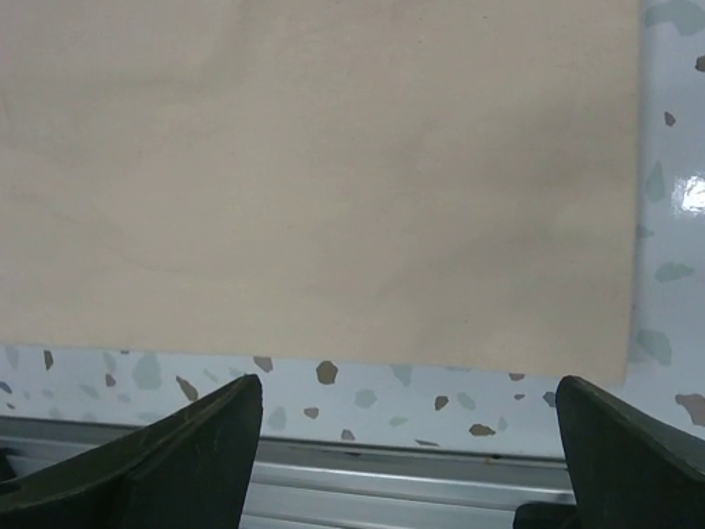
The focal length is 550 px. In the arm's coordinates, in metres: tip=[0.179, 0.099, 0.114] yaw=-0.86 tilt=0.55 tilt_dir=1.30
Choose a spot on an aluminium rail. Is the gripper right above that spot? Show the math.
Aluminium rail: at (376, 497)
Spot straight below the gripper: (489, 269)
Offset right in the image: about -0.061 m
Offset up in the image: about -0.151 m
Image right, in the arm's axes = (cos(yaw), sin(yaw)) = (cos(-0.86), sin(-0.86)) = (0.652, -0.758)
Image up, in the arm's axes = (-sin(yaw), cos(yaw)) = (0.758, 0.652)
Move = offset right * image right + offset up * image up = -0.061 * (0.652, -0.758) + (-0.151) * (0.758, 0.652) = (-0.154, -0.052) m
Goal = tip + move = (0.179, 0.099) + (-0.154, -0.052) = (0.025, 0.047) m
Length of the move = sqrt((-0.154)^2 + (-0.052)^2) = 0.163 m
Lined up (within 0.02 m)? 0.163 >= 0.02, so no
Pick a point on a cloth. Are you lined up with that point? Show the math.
Cloth: at (307, 161)
Spot straight below the gripper: (489, 269)
Offset right in the image: about -0.083 m
Offset up in the image: about 0.043 m
Image right, in the arm's axes = (cos(yaw), sin(yaw)) = (cos(-0.86), sin(-0.86)) = (0.652, -0.758)
Image up, in the arm's axes = (-sin(yaw), cos(yaw)) = (0.758, 0.652)
Move = offset right * image right + offset up * image up = -0.083 * (0.652, -0.758) + 0.043 * (0.758, 0.652) = (-0.022, 0.091) m
Goal = tip + move = (0.179, 0.099) + (-0.022, 0.091) = (0.157, 0.190) m
Length of the move = sqrt((-0.022)^2 + 0.091^2) = 0.094 m
Lined up (within 0.02 m)? 0.094 >= 0.02, so no
